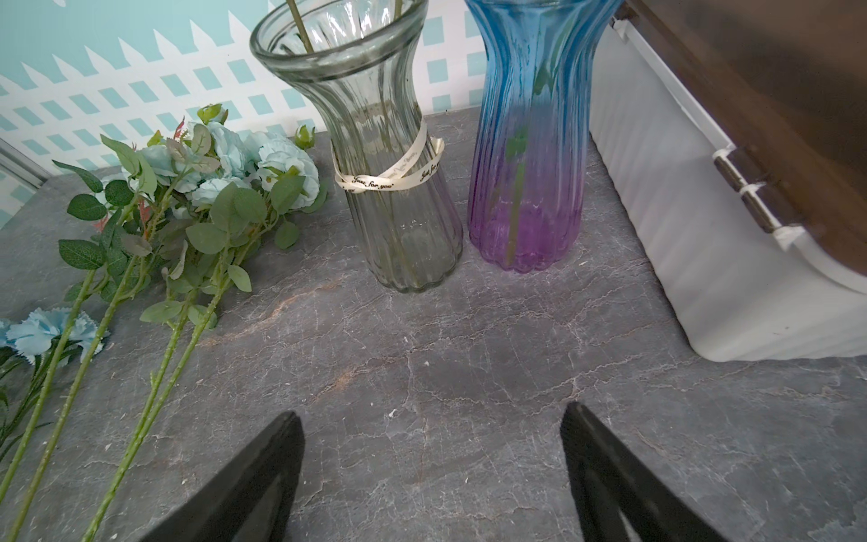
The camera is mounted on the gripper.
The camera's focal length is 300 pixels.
The TCP must translate sideways to align with the cream ribbon at 383,182, by 3 cm to the left.
Ignoring sideways offset, the cream ribbon at 383,182 is ahead of the fingertips along the approach axis by 15 cm.
